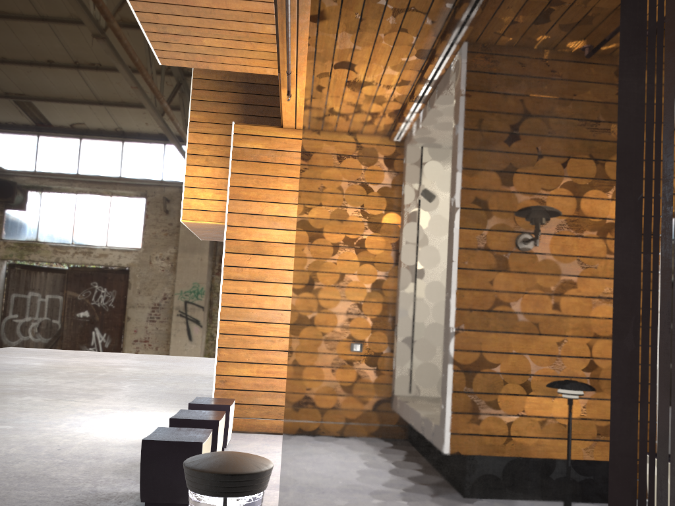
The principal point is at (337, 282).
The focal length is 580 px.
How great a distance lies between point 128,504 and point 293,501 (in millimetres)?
2492

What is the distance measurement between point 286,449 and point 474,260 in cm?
61

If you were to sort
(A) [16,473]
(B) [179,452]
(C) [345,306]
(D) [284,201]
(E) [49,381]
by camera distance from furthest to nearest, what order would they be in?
(E) [49,381] → (D) [284,201] → (A) [16,473] → (B) [179,452] → (C) [345,306]

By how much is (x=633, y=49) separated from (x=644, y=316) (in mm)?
658

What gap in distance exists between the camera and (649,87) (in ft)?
4.70

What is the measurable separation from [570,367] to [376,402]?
0.46 m

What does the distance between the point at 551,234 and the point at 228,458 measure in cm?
110

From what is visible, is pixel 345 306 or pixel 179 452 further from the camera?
pixel 179 452

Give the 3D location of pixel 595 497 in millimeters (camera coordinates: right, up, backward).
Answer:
(598, -498, -1353)

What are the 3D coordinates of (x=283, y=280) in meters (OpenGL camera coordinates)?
(-0.53, 0.02, -5.81)

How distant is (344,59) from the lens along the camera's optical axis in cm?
138

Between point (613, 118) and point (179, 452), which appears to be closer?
point (613, 118)

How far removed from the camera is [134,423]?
19.3 feet

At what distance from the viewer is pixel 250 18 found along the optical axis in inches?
150

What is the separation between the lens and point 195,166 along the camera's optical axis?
7.00 meters

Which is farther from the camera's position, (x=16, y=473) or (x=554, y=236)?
(x=16, y=473)

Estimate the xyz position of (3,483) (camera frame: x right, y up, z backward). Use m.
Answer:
(-2.08, -1.26, -3.63)

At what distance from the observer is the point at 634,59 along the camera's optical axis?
4.71 ft

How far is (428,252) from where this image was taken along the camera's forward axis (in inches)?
53.6

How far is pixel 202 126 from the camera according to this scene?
7.04 meters

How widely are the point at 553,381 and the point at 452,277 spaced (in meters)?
0.34

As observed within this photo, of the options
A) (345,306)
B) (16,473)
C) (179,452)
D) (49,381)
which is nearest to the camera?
(345,306)

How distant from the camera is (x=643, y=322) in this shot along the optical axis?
1.39 meters
